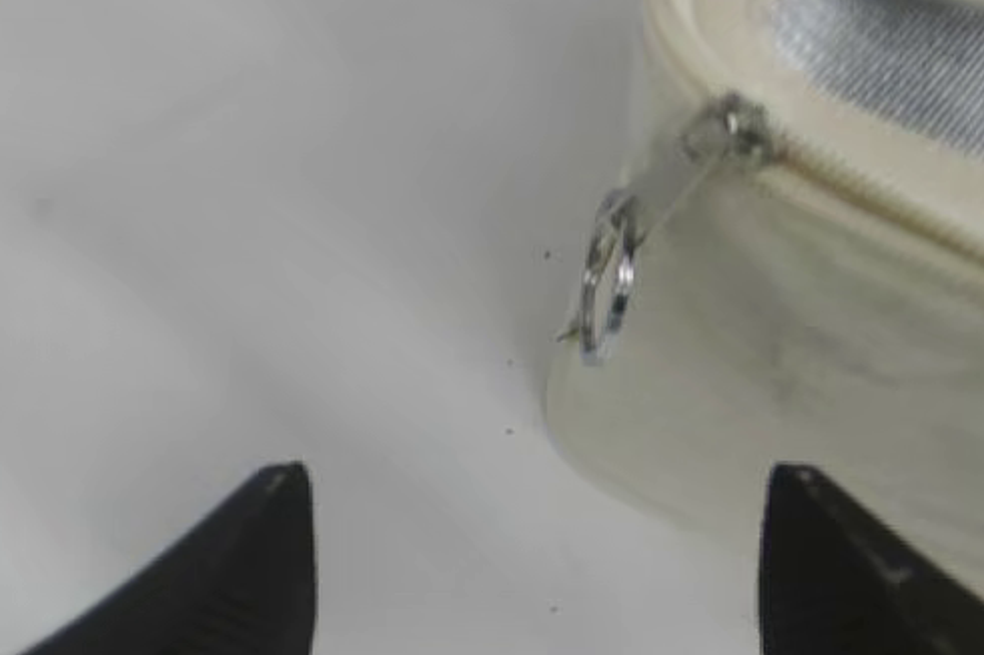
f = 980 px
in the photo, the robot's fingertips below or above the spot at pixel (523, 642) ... above
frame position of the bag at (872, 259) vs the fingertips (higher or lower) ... higher
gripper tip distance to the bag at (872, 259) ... 0.063 m
